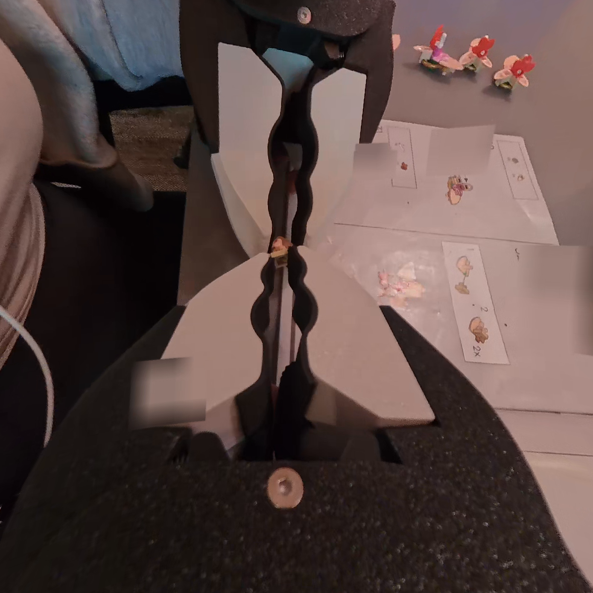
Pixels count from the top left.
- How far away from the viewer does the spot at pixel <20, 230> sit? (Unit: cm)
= 18.0
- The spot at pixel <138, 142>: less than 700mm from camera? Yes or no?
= No.
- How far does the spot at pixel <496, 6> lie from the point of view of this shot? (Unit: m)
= 0.309
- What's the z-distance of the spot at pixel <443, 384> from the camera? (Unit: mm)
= 73
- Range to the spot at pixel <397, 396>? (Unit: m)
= 0.070
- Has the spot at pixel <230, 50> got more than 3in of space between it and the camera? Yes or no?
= Yes.
